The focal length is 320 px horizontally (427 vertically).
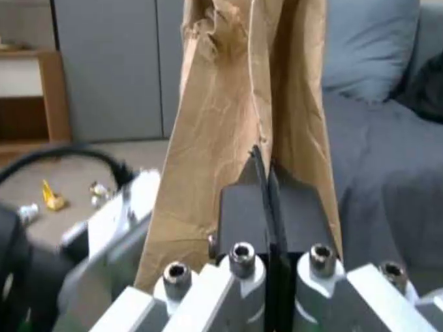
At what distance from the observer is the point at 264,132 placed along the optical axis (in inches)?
5.29

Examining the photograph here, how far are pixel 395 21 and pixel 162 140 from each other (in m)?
1.40

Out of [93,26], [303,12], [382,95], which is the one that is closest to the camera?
[303,12]

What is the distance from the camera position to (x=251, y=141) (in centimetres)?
14.9

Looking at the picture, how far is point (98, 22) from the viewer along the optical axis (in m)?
1.88

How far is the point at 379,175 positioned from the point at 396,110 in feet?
1.68

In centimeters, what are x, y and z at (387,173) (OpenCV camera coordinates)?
(31.1, 1.1, 58.1)

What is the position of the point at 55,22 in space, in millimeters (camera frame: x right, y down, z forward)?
(-918, -597, 1850)

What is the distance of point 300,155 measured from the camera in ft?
0.49

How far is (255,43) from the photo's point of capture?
0.14 meters

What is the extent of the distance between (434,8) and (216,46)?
134.8 centimetres

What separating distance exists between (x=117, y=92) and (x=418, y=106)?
161.6 centimetres

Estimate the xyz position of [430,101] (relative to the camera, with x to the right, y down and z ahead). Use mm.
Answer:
(652, -150, 963)

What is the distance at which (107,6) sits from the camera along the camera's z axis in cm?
186.4

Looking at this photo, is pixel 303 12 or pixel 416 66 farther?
pixel 416 66

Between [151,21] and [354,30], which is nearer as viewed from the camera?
[354,30]

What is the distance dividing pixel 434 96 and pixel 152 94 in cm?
152.0

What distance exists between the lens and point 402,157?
62.4 cm

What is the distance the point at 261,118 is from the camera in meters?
0.14

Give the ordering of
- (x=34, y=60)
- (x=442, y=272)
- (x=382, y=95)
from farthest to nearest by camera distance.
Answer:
(x=34, y=60), (x=382, y=95), (x=442, y=272)

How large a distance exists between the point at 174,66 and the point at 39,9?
0.75 m

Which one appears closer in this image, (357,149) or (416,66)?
(357,149)

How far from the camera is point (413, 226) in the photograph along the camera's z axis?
1.917 ft
